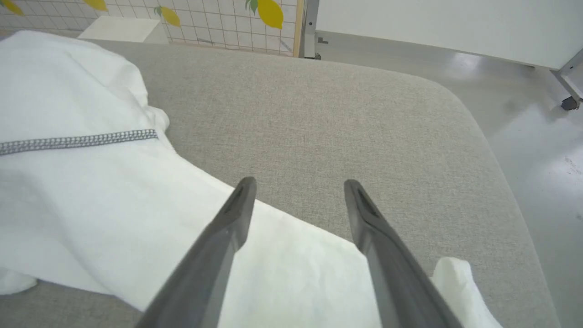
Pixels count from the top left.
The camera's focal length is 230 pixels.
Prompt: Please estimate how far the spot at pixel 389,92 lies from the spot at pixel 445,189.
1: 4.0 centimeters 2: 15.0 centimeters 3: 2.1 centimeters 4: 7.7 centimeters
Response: 2

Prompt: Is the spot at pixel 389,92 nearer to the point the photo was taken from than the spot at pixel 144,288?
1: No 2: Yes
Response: 1

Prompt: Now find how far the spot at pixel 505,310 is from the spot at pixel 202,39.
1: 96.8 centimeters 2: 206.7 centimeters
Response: 1

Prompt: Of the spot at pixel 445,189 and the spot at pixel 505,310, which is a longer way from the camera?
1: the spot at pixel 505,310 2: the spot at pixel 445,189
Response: 2

